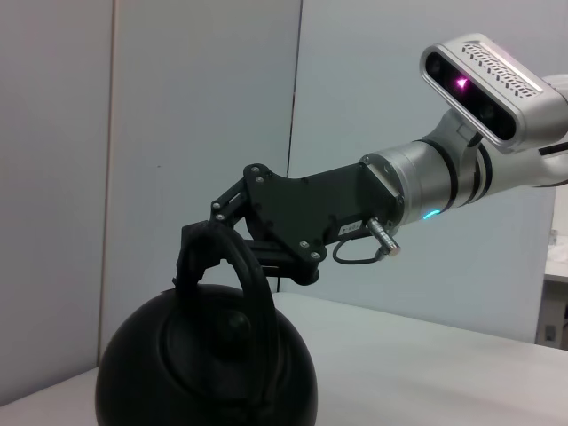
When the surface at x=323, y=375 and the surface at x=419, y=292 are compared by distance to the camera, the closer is the surface at x=323, y=375.
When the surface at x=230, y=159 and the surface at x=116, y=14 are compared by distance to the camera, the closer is the surface at x=116, y=14.
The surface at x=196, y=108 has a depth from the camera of 65.0 centimeters.
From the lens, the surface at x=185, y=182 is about 65.2 centimeters away.
